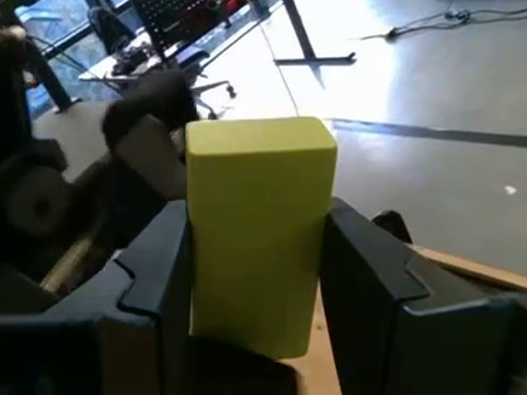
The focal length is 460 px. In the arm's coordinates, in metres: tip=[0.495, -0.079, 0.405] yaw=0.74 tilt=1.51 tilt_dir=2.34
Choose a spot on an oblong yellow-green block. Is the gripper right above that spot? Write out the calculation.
Oblong yellow-green block: pixel (261, 161)
Where the gripper would land: (248, 220)
Gap right in the picture ≈ 0.011 m
Gap up in the picture ≈ -0.014 m (as if seen from straight overhead; perspective puts the point's pixel above the landing spot)
Picture right, in the arm's axes = (cos(yaw), sin(yaw)) = (cos(0.74), sin(0.74)) = (0.738, 0.674)
Picture up, in the arm's axes = (-sin(yaw), cos(yaw)) = (-0.674, 0.738)
Move = gap right * picture right + gap up * picture up = 0.011 * (0.738, 0.674) + (-0.014) * (-0.674, 0.738) = (0.018, -0.003) m
Goal = tip + move = (0.495, -0.079) + (0.018, -0.003) = (0.513, -0.082) m
Length of the move = sqrt(0.018^2 + (-0.003)^2) = 0.018 m
Lined up (within 0.02 m)? 0.018 < 0.02, so yes
